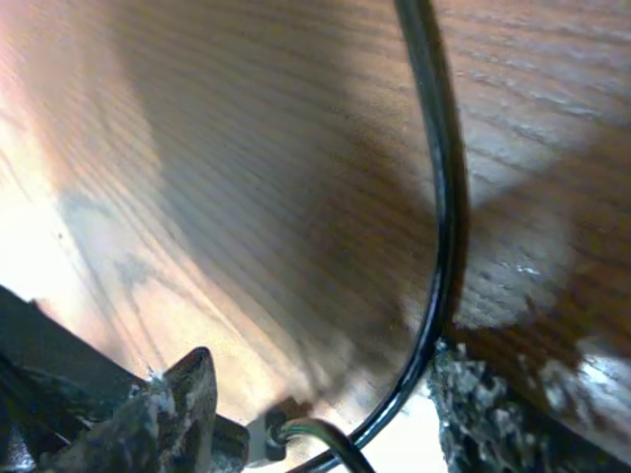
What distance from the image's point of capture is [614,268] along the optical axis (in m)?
0.07

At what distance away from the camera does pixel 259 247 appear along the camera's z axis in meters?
0.13

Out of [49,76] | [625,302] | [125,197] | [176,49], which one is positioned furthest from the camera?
[49,76]

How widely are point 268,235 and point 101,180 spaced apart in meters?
0.14

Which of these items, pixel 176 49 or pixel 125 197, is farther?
pixel 125 197

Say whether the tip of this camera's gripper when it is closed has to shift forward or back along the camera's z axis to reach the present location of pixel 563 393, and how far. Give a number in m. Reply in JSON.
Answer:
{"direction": "back", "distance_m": 0.018}

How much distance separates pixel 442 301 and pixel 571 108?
4.3cm

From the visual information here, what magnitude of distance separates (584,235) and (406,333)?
0.146 ft

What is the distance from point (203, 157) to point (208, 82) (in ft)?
0.08

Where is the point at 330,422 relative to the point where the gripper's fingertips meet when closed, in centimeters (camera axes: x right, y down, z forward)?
(0.4, 2.2, 3.4)

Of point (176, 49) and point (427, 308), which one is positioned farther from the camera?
point (176, 49)

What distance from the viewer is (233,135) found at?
0.428 feet

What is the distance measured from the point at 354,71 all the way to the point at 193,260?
0.10 meters

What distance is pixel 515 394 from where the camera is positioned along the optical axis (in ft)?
0.22

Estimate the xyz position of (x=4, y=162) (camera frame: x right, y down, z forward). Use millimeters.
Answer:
(-281, -67, 384)

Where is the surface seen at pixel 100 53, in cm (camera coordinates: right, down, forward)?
(-9.4, -8.0, 18.5)

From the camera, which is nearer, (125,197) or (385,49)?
(385,49)

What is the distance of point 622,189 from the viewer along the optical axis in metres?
0.06

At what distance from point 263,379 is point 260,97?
0.310 ft

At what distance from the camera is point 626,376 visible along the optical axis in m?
0.07

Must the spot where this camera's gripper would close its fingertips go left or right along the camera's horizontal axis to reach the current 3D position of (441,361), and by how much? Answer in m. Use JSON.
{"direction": "right", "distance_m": 0.027}

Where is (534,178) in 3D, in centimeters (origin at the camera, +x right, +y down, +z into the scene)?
(3.7, -1.0, 7.2)

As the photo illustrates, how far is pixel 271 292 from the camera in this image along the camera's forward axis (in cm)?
13.5

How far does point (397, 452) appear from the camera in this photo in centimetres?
11.1

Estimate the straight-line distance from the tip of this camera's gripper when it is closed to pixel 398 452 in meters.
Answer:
0.03

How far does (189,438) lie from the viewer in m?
0.08

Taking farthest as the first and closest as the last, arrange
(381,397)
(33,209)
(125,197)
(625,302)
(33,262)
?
(33,262) > (33,209) > (125,197) > (381,397) > (625,302)
